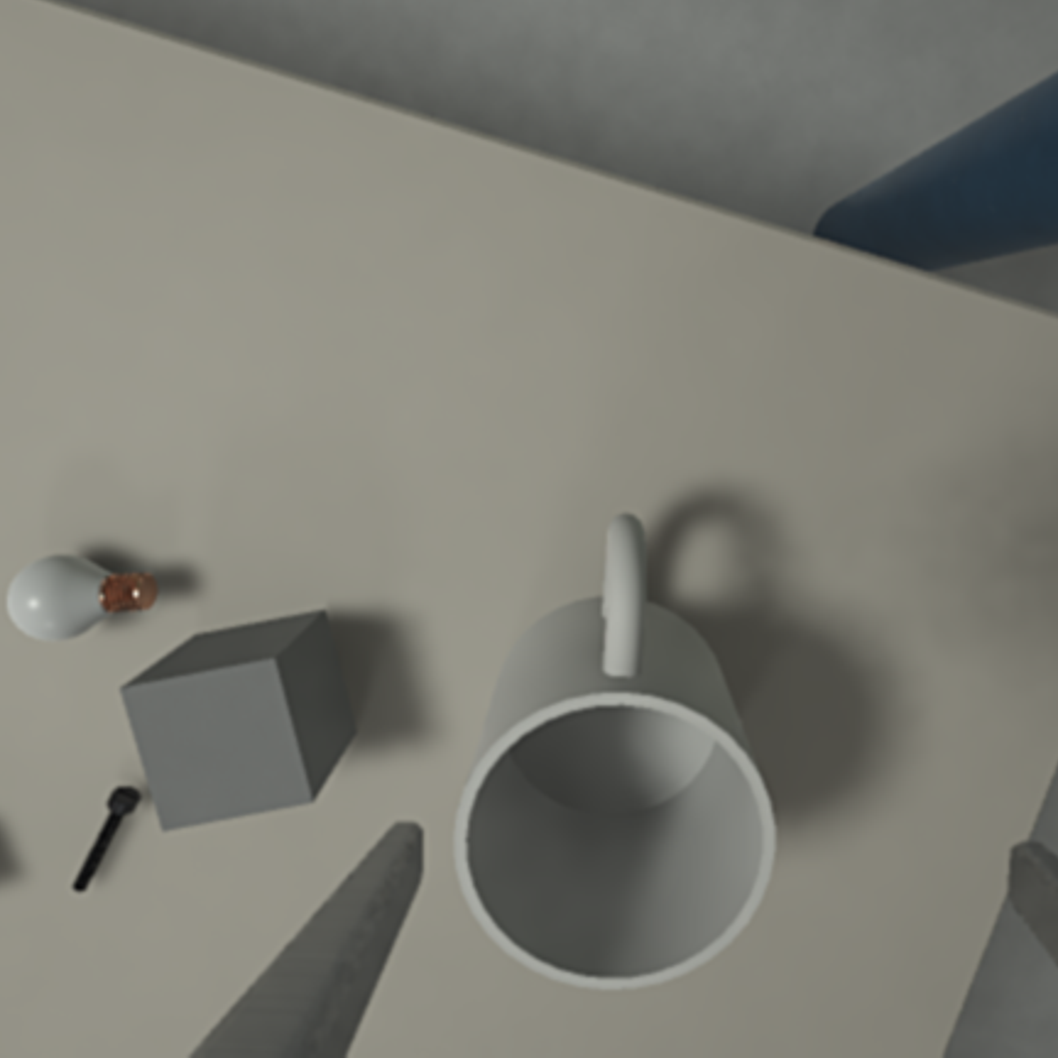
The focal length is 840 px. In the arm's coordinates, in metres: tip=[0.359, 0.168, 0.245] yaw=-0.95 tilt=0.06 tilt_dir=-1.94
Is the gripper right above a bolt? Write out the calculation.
Bolt: at (118, 811)
Spot straight below the gripper: (645, 551)
Gap right in the image ≈ -0.173 m
Gap up in the image ≈ -0.090 m
Image right, in the arm's axes = (cos(yaw), sin(yaw)) = (cos(-0.95), sin(-0.95)) = (0.582, -0.813)
Image up, in the arm's axes = (-sin(yaw), cos(yaw)) = (0.813, 0.582)
Move = gap right × image right + gap up × image up = -0.173 × (0.582, -0.813) + (-0.090) × (0.813, 0.582) = (-0.174, 0.088) m
Target = tip + move = (0.359, 0.168) + (-0.174, 0.088) = (0.185, 0.256) m
Distance to move = √((-0.174)² + 0.088²) = 0.195 m
Lined up (within 0.02 m)? 0.195 ≥ 0.02, so no
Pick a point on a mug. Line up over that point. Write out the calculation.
Mug: at (613, 794)
Spot straight below the gripper: (645, 551)
Gap right in the image ≈ -0.008 m
Gap up in the image ≈ -0.085 m
Image right, in the arm's axes = (cos(yaw), sin(yaw)) = (cos(-0.95), sin(-0.95)) = (0.582, -0.813)
Image up, in the arm's axes = (-sin(yaw), cos(yaw)) = (0.813, 0.582)
Move = gap right × image right + gap up × image up = -0.008 × (0.582, -0.813) + (-0.085) × (0.813, 0.582) = (-0.074, -0.043) m
Target = tip + move = (0.359, 0.168) + (-0.074, -0.043) = (0.285, 0.125) m
Distance to move = √((-0.074)² + (-0.043)²) = 0.086 m
Already lined up (within 0.02 m)? 0.086 ≥ 0.02, so no
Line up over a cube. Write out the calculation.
Cube: at (241, 721)
Spot straight below the gripper: (645, 551)
Gap right in the image ≈ -0.116 m
Gap up in the image ≈ -0.041 m
Image right, in the arm's axes = (cos(yaw), sin(yaw)) = (cos(-0.95), sin(-0.95)) = (0.582, -0.813)
Image up, in the arm's axes = (-sin(yaw), cos(yaw)) = (0.813, 0.582)
Move = gap right × image right + gap up × image up = -0.116 × (0.582, -0.813) + (-0.041) × (0.813, 0.582) = (-0.101, 0.070) m
Target = tip + move = (0.359, 0.168) + (-0.101, 0.070) = (0.258, 0.238) m
Distance to move = √((-0.101)² + 0.070²) = 0.123 m
Already lined up (within 0.02 m)? 0.123 ≥ 0.02, so no
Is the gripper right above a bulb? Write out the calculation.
Bulb: at (74, 596)
Spot straight below the gripper: (645, 551)
Gap right in the image ≈ -0.174 m
Gap up in the image ≈ -0.012 m
Image right, in the arm's axes = (cos(yaw), sin(yaw)) = (cos(-0.95), sin(-0.95)) = (0.582, -0.813)
Image up, in the arm's axes = (-sin(yaw), cos(yaw)) = (0.813, 0.582)
Move = gap right × image right + gap up × image up = -0.174 × (0.582, -0.813) + (-0.012) × (0.813, 0.582) = (-0.111, 0.134) m
Target = tip + move = (0.359, 0.168) + (-0.111, 0.134) = (0.248, 0.302) m
Distance to move = √((-0.111)² + 0.134²) = 0.174 m
Lined up (within 0.02 m)? 0.174 ≥ 0.02, so no
